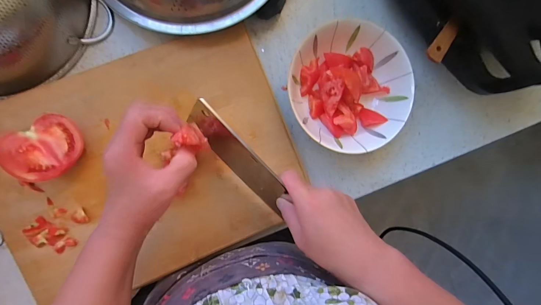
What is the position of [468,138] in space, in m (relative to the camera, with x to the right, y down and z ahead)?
(0.339, -0.024, 0.480)

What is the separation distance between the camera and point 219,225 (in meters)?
0.395

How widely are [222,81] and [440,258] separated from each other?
4.653ft

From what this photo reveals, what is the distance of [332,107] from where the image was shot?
1.288ft

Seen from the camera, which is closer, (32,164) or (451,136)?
(32,164)

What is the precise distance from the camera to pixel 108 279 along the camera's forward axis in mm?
256

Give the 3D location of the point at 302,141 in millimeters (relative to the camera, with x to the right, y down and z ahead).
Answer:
(50, -17, 431)

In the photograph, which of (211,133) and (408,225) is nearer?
(211,133)

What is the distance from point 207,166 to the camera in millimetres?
389

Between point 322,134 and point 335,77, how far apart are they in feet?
0.267

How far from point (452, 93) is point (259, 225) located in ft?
1.266

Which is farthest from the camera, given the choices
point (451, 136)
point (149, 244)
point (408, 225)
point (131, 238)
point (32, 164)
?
point (408, 225)

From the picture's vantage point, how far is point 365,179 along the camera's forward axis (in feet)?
1.476

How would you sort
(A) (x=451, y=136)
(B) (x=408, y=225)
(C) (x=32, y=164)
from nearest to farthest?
(C) (x=32, y=164)
(A) (x=451, y=136)
(B) (x=408, y=225)

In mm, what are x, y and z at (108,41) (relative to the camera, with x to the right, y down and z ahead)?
(-225, -154, 389)

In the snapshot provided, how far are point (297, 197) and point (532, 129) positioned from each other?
180.2 centimetres

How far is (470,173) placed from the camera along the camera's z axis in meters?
1.711

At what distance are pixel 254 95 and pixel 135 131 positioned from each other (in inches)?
7.64

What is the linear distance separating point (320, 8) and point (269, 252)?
0.365 metres

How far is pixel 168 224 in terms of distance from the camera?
0.390 m

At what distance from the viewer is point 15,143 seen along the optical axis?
0.308 m

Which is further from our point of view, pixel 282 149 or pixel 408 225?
pixel 408 225

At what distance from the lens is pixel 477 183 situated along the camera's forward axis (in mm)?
1705
